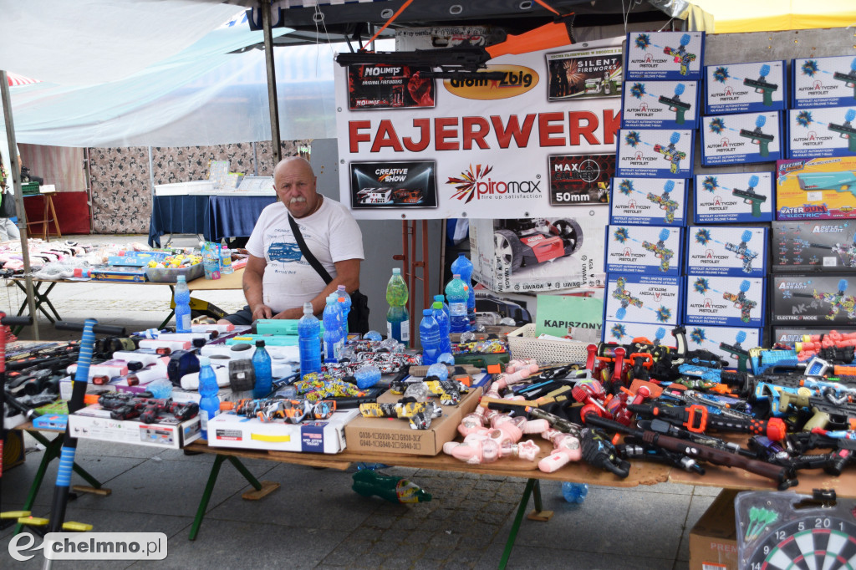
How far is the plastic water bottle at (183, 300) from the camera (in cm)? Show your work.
Endpoints: (180, 274), (183, 332)
Physical size ≈ 36.0 cm
Size in pixels = sqrt((183 - 180)^2 + (332 - 274)^2) = 58 px
Focal length ≈ 740 px
Distance = focal length * physical size / size in pixels = 740 * 36.0 / 58 = 459.3 cm
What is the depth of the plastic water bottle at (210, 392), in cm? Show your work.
Endpoints: (203, 356), (206, 438)
Physical size ≈ 35.0 cm
Size in pixels = sqrt((206 - 203)^2 + (438 - 356)^2) = 82 px
Distance = focal length * physical size / size in pixels = 740 * 35.0 / 82 = 315.9 cm
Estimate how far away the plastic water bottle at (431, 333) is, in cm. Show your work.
Endpoints: (426, 308), (431, 364)
Physical size ≈ 28.3 cm
Size in pixels = sqrt((431 - 426)^2 + (364 - 308)^2) = 56 px
Distance = focal length * physical size / size in pixels = 740 * 28.3 / 56 = 374.0 cm
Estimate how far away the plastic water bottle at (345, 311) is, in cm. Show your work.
Endpoints: (338, 286), (346, 340)
Physical size ≈ 32.4 cm
Size in pixels = sqrt((346 - 338)^2 + (340 - 286)^2) = 55 px
Distance = focal length * physical size / size in pixels = 740 * 32.4 / 55 = 435.9 cm
